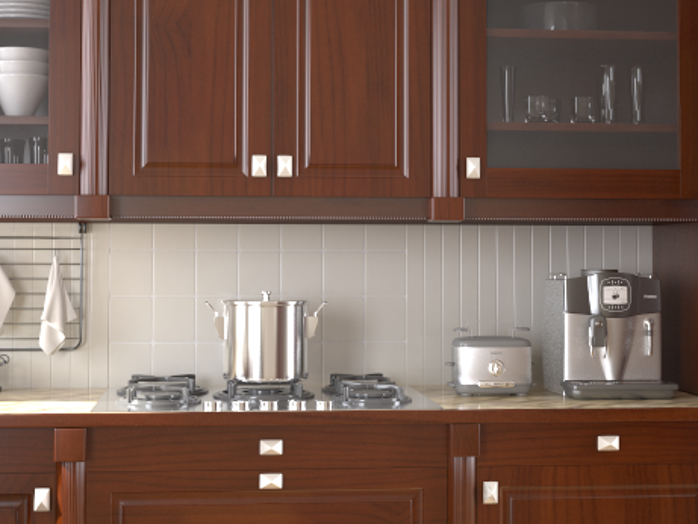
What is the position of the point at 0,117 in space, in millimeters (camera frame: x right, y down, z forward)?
(-827, -344, 3165)

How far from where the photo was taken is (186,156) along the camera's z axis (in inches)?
126

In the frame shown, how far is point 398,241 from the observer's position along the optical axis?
12.2ft

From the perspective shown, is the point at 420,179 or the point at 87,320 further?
the point at 87,320

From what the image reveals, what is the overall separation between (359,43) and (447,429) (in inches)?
37.5

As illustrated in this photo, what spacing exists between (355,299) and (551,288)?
21.7 inches

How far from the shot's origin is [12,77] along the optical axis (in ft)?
10.4

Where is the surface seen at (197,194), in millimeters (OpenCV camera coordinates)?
(-363, -163, 3207)

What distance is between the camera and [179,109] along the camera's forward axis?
3203mm

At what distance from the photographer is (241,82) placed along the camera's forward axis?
323 centimetres

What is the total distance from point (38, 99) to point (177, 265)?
27.0 inches

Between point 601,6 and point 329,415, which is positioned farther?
point 601,6

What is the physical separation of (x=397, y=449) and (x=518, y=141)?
2.65ft

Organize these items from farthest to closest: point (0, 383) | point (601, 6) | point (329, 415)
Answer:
point (0, 383)
point (601, 6)
point (329, 415)

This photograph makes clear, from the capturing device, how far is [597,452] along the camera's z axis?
3187mm

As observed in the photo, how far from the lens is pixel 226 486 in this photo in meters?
3.10

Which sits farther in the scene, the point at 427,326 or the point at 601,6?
the point at 427,326

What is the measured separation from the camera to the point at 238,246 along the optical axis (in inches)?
145

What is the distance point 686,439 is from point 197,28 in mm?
1530

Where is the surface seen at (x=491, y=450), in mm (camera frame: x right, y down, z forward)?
(334, 440, 3161)

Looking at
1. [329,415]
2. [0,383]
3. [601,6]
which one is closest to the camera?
[329,415]

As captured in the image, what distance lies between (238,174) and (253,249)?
491 millimetres

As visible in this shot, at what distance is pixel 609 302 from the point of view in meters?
3.40
